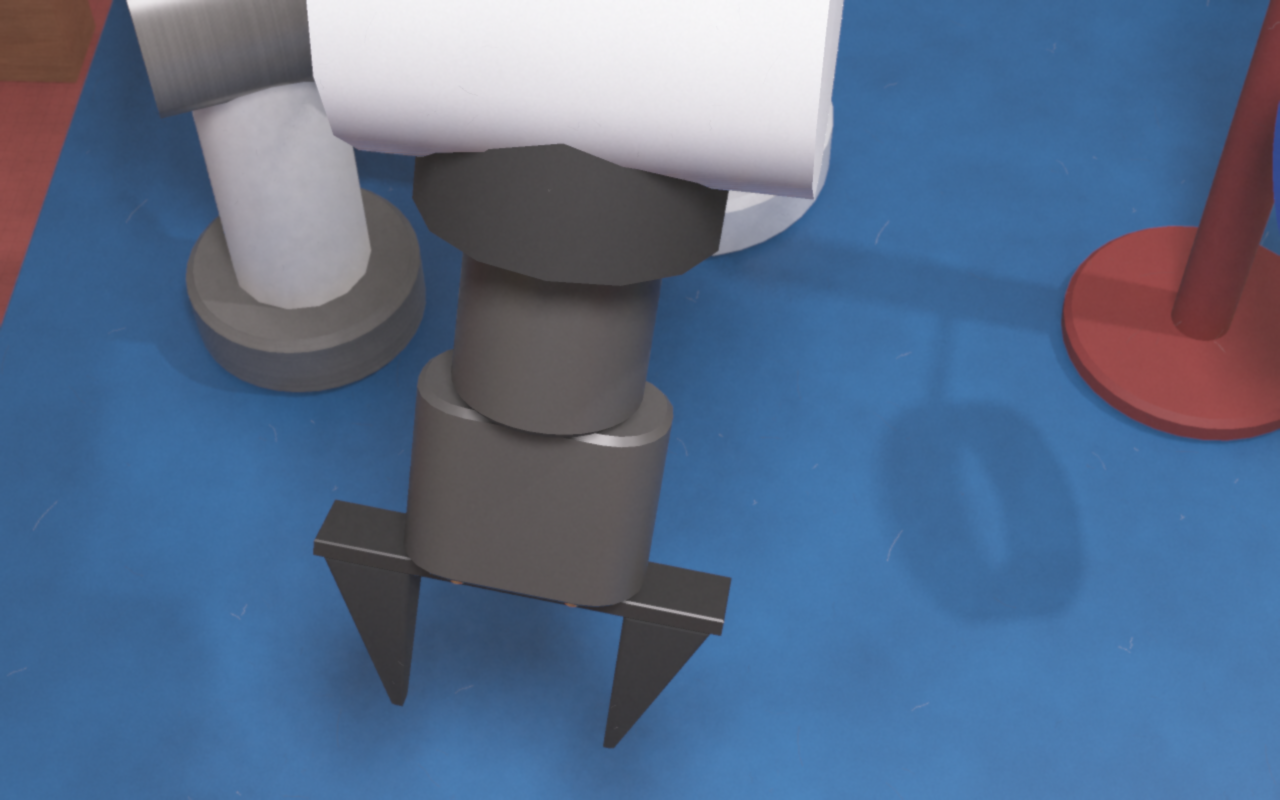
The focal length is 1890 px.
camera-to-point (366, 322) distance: 825 mm
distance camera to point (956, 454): 819 mm
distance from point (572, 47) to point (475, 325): 102 mm
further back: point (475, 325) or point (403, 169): point (403, 169)
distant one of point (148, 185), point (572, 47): point (148, 185)
